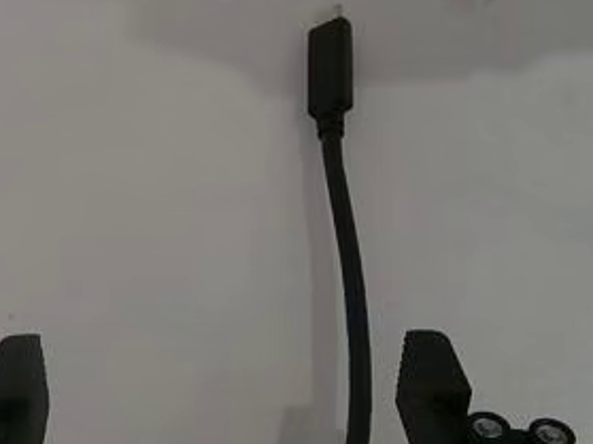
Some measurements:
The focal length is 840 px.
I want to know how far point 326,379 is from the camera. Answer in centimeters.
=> About 20.1 cm
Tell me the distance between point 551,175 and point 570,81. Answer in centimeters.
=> About 3.1 cm
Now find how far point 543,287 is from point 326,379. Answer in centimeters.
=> About 5.8 cm
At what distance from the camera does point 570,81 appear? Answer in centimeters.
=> About 24.0 cm
